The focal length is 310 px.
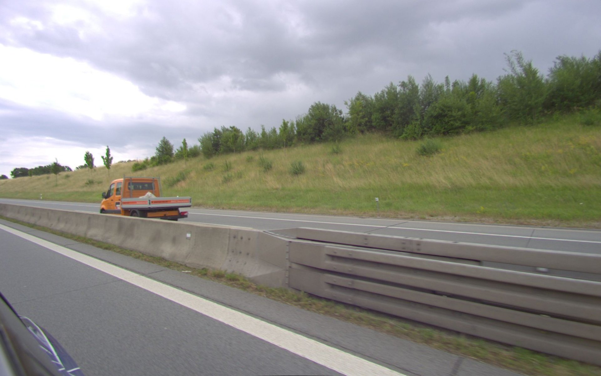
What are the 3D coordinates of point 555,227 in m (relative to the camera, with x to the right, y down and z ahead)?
(10.88, 1.65, 13.07)

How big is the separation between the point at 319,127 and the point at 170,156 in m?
35.6

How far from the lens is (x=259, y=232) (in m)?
12.5

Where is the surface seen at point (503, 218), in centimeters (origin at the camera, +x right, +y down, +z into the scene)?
(1002, 146, 1505)

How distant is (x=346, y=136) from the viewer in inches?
1575

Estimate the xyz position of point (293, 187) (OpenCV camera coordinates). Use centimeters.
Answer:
(-25, 6, 2817)

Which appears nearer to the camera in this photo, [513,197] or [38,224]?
[38,224]

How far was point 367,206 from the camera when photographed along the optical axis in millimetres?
20819

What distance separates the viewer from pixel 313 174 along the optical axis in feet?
98.9

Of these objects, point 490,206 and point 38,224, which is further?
point 490,206

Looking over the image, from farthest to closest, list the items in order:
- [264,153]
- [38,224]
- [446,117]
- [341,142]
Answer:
[264,153] > [341,142] > [446,117] > [38,224]

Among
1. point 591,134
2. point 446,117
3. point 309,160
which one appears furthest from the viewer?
point 309,160

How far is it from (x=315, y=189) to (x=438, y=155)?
10.0 m

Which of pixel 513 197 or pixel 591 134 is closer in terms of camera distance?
pixel 513 197

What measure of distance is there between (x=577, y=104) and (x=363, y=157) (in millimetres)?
17064

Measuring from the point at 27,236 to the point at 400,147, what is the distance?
27472 millimetres

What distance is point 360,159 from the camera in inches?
1155

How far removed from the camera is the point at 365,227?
13.8m

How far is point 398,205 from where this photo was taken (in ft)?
64.9

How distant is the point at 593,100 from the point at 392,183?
1949 cm

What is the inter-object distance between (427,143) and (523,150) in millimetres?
6421

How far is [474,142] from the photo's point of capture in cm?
2555

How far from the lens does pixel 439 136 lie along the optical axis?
29.3m
